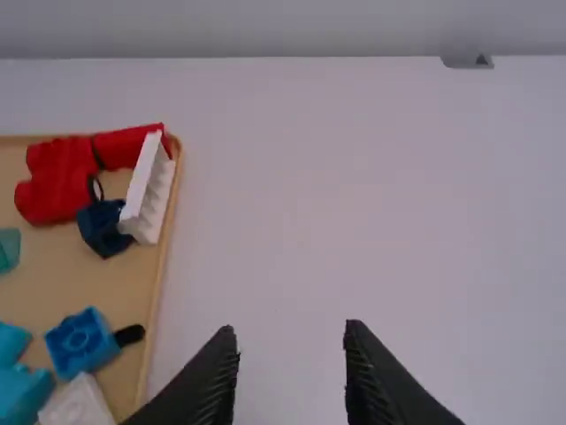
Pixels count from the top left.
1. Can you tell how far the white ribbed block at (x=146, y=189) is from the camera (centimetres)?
28.0 centimetres.
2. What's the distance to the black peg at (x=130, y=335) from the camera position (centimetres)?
23.6 centimetres.
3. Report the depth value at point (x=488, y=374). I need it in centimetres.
23.2 centimetres.
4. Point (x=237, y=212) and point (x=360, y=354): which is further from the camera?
Point (x=237, y=212).
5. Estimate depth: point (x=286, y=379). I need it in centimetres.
22.9 centimetres.
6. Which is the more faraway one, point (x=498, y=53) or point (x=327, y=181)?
Point (x=498, y=53).
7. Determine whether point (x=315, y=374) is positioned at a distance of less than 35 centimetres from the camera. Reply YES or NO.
YES.
